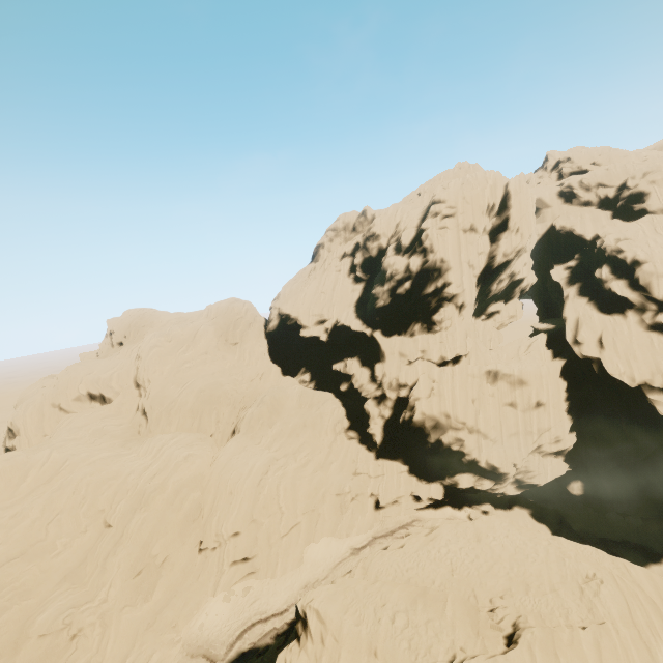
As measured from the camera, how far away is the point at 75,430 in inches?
1609

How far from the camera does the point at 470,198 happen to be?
38.0m

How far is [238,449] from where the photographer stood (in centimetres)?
3891

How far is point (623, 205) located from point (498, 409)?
34888 mm

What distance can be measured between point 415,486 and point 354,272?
3157 cm

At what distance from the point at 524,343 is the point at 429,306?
1438 centimetres

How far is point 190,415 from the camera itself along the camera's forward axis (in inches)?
1684

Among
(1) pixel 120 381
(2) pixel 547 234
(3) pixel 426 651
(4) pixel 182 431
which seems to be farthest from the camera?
(2) pixel 547 234

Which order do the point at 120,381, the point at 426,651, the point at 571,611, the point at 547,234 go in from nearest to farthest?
the point at 426,651 < the point at 571,611 < the point at 120,381 < the point at 547,234

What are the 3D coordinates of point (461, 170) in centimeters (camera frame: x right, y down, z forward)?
(2374, -2941, 6053)

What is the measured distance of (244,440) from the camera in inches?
1580

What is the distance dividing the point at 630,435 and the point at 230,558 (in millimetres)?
42374

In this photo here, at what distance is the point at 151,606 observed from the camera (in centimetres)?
2861

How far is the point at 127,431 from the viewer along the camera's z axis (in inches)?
1679

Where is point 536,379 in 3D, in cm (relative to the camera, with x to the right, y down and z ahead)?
(2295, 540, 3719)

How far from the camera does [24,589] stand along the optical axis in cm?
2594

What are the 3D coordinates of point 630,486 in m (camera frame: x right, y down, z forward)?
(30.65, 15.88, 34.00)

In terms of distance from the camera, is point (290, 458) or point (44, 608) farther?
point (290, 458)

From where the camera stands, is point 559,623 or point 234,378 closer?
point 559,623

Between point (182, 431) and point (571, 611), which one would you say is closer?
point (571, 611)

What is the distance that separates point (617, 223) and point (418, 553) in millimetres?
49058

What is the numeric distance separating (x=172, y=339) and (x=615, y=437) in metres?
58.1

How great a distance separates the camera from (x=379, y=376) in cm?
4191
